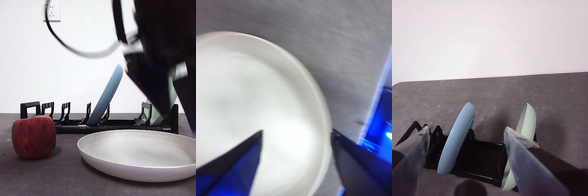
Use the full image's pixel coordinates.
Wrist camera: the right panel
[request] Relative to my gripper, is the blue plate at (456,141) on the left or the right? Format: JSON
[reply] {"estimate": "left"}
[request] Up or down from the gripper's aim in the wrist cam: how far to the blue plate at (456,141) in cm? A rough figure will do. Format: JSON Positive means up.
[reply] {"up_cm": -16}
[request] Am I, at my fingertips, closer than 80 centimeters to the rack at (476,156)? Format: JSON
[reply] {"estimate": true}
[request] Current distance from fingertips to the green plate at (529,123) in cm? A rough figure will do. Format: JSON
[reply] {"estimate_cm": 24}
[request] how much further does the gripper need to advance to be level with the blue plate at (456,141)
Report lengths in cm. A rough figure will do. Format: JSON
[reply] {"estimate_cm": 22}
